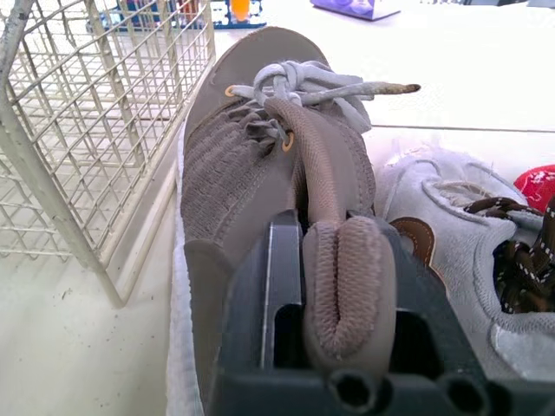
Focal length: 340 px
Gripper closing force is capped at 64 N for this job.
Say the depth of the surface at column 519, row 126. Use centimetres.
29.8

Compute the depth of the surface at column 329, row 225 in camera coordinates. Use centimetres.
7.2

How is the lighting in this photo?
The scene is brightly lit, with the pale surface looking washed out towards the top.

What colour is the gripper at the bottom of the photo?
Black

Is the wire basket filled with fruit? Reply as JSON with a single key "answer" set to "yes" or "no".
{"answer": "no"}

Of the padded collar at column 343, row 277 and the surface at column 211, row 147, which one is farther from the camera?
surface at column 211, row 147

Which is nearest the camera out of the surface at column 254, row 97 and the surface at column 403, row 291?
surface at column 403, row 291

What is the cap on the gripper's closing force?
64 N

